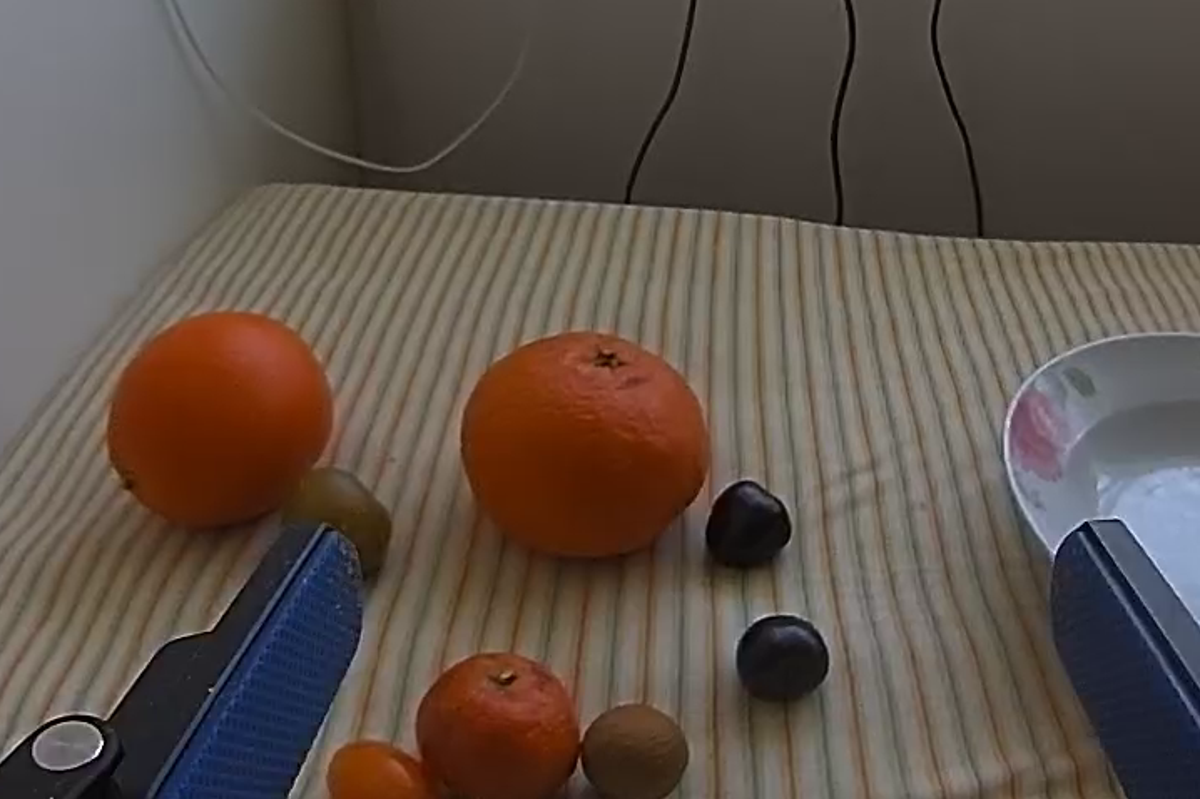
[request] If a report wrongly lists one of the large orange located at 580,430 or the small orange fruit located at 497,724 as the smaller, which one does it list?
[reply] the large orange
[request] Would a sleeve tailored to the large orange located at 580,430 be too loose on the small orange fruit located at 497,724?
[reply] yes
